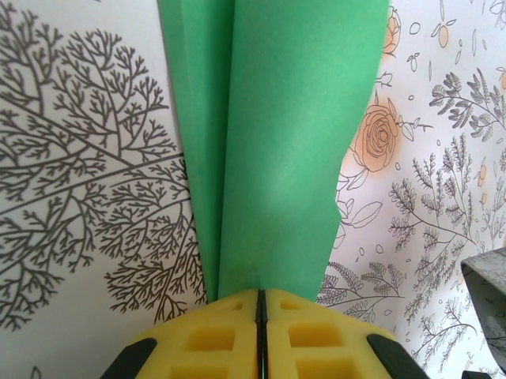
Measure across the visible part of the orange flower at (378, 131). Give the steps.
Actual size ≈ 2.6 cm
Edge pixels: (366, 168), (387, 107)
Size in the image = sqrt((387 - 366)^2 + (168 - 107)^2) = 65 px
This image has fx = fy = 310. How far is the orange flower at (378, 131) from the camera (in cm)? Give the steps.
Distance from the camera = focal length * actual size / size in the image = 310 * 2.6 / 65 = 12.4 cm
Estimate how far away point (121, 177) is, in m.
0.067
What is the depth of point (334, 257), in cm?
11.6
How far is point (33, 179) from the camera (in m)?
0.058
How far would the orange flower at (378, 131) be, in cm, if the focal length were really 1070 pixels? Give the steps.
Distance from the camera = focal length * actual size / size in the image = 1070 * 2.6 / 65 = 42.8 cm
